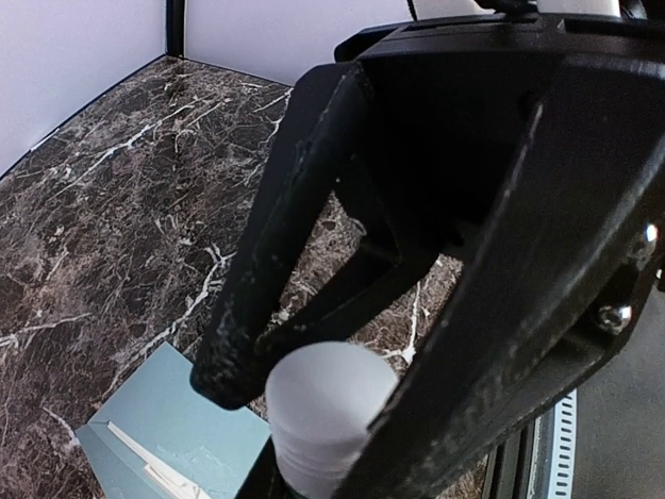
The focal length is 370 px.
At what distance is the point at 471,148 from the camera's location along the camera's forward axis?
75 mm

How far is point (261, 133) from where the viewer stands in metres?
0.52

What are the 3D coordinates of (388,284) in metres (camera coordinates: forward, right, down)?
(0.101, 0.016, 0.010)

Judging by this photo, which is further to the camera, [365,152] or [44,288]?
[44,288]

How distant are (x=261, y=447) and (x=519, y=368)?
0.29m

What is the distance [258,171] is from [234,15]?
407 mm

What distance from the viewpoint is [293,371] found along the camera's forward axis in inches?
2.56

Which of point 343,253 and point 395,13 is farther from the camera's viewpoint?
point 395,13

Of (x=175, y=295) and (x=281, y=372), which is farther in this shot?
(x=175, y=295)

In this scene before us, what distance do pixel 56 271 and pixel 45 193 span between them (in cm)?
13.6

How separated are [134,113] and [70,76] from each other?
0.15 meters

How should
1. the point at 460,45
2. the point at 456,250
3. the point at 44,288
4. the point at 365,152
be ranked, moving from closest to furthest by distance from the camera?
1. the point at 460,45
2. the point at 365,152
3. the point at 456,250
4. the point at 44,288

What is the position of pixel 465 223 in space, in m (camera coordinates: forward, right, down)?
(0.098, 0.037, -0.007)

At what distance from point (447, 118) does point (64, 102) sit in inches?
25.88

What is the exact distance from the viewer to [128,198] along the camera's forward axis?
39.9 cm

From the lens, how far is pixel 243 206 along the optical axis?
0.43m

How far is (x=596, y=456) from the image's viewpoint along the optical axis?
0.31 m

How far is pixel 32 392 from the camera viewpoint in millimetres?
240

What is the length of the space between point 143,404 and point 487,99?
1.073 feet

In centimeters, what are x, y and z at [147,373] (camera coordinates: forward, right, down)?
(28.5, -16.5, 11.1)

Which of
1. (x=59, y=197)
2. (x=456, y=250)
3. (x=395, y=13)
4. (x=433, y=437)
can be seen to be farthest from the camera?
(x=395, y=13)

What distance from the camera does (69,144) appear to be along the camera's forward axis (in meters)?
0.43

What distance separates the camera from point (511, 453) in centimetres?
30.8
